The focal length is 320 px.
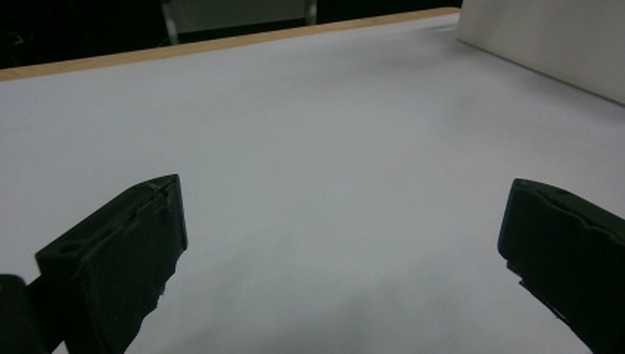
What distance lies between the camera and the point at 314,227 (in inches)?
7.40

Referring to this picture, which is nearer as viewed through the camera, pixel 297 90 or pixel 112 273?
pixel 112 273

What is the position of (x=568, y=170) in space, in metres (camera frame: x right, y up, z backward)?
(0.191, 0.005, -0.237)

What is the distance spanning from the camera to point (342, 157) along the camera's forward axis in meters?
0.24

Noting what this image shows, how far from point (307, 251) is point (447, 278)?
0.245 ft

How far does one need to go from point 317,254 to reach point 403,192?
0.08 meters

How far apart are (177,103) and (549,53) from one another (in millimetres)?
395

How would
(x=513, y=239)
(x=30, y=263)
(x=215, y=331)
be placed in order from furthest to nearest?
(x=30, y=263) → (x=215, y=331) → (x=513, y=239)

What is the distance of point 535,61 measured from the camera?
14.40 inches

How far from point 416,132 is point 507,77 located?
0.580 ft

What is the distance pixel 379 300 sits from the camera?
0.16 metres

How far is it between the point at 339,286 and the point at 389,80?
0.25m

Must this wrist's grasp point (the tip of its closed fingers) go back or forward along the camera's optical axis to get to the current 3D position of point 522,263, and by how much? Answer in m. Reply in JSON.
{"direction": "back", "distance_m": 0.032}

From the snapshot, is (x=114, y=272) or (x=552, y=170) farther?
(x=552, y=170)

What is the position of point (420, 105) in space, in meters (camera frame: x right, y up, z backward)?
(0.103, 0.068, -0.303)

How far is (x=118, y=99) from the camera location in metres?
0.29

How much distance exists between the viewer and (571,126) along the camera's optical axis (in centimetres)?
28.5

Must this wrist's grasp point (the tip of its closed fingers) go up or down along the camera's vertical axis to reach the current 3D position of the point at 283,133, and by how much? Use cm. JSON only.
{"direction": "up", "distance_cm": 4.3}

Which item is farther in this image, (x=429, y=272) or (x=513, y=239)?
(x=429, y=272)

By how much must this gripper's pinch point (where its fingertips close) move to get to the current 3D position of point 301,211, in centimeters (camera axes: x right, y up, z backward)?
(-1.6, -1.3, -8.3)

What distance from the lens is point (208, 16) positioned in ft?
5.22

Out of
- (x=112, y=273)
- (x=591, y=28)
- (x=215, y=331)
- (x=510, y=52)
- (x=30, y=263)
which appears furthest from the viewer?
(x=510, y=52)

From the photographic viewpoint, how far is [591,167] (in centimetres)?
24.1

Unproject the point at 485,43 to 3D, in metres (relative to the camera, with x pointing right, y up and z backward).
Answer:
(0.223, 0.173, -0.409)

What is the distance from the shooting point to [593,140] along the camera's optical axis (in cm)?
26.8

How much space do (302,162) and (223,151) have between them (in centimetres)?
6.1

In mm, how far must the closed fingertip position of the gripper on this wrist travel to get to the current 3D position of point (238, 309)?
79
